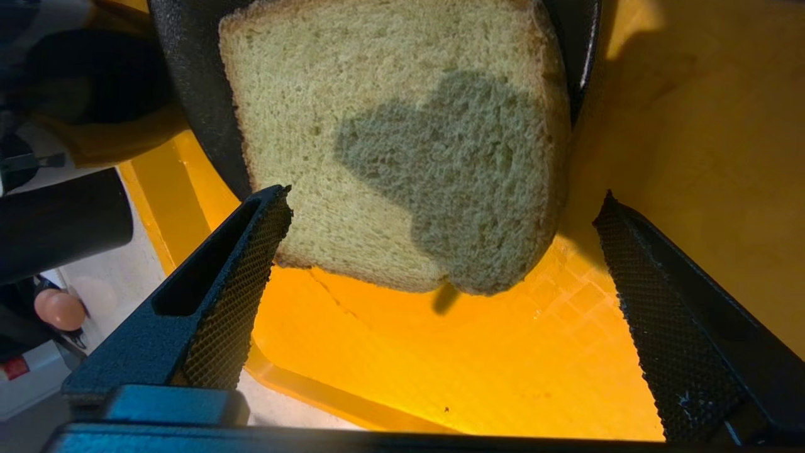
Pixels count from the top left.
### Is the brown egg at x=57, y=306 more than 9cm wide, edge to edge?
no

